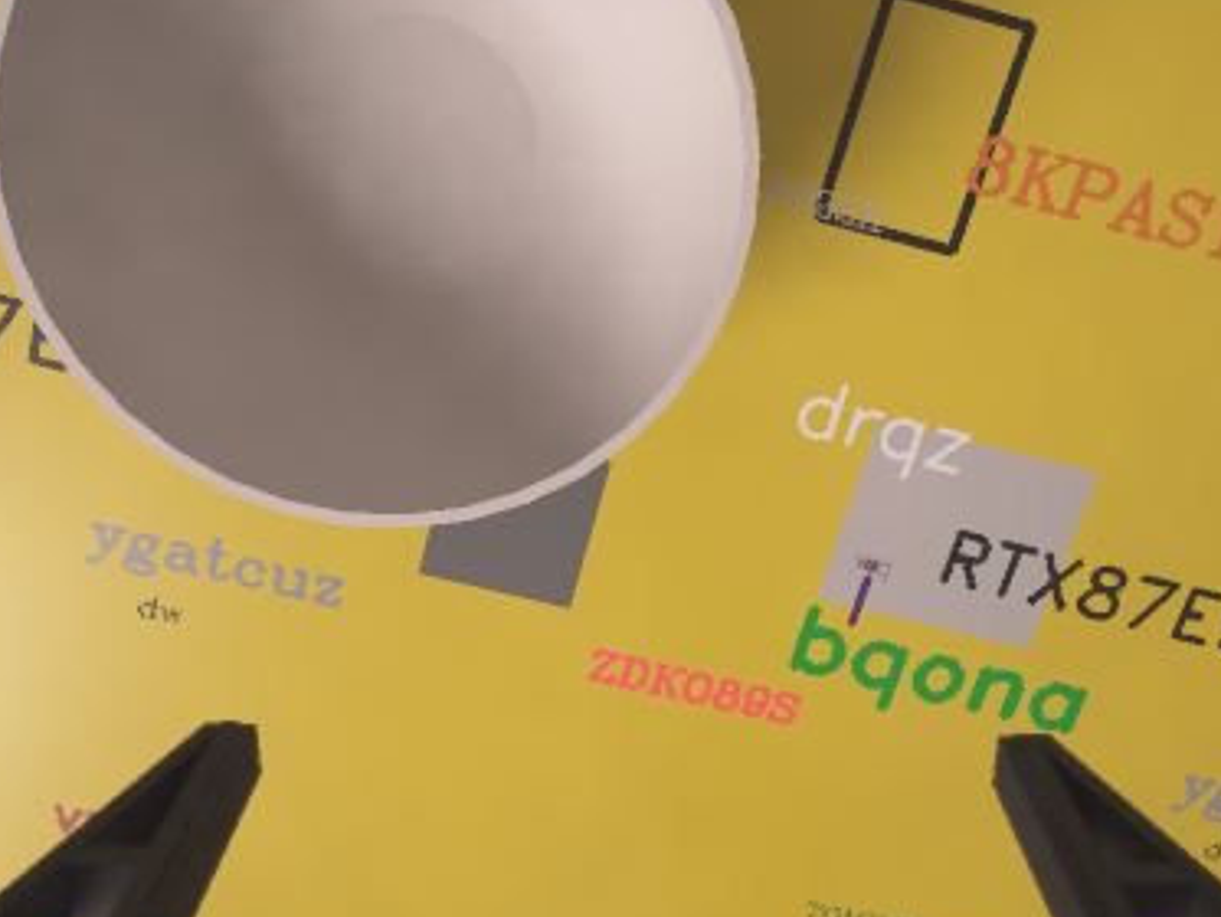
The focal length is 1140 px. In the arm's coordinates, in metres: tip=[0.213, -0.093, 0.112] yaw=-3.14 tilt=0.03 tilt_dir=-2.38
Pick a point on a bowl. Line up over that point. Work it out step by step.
Bowl: at (368, 135)
Spot straight below the gripper: (613, 366)
Error right in the image ~ -0.056 m
Error up in the image ~ 0.047 m
Image right, in the arm's axes = (cos(yaw), sin(yaw)) = (cos(-3.14), sin(-3.14)) = (-1.000, -0.002)
Image up, in the arm's axes = (-sin(yaw), cos(yaw)) = (0.002, -1.000)
Move = error right * image right + error up * image up = -0.056 * (-1.000, -0.002) + 0.047 * (0.002, -1.000) = (0.056, -0.047) m
Goal = tip + move = (0.213, -0.093) + (0.056, -0.047) = (0.269, -0.140) m
Distance to move = sqrt(0.056**2 + (-0.047)**2) = 0.073 m
Lined up to begin with (within 0.02 m)? 0.073 >= 0.02, so no
